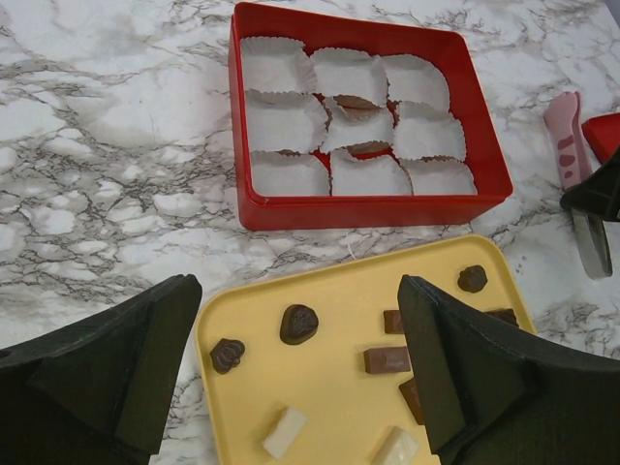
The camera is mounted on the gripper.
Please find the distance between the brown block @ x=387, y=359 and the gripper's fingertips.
approx. 194 mm
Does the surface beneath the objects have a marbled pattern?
Yes, it does.
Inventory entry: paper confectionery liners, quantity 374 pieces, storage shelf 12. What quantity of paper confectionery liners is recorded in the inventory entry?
374 pieces
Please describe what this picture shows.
A red box holding white paper liners stands on a marbled surface beside a yellow tray of brown and cream pieces resembling chocolates, with dark gripper jaws in the foreground.
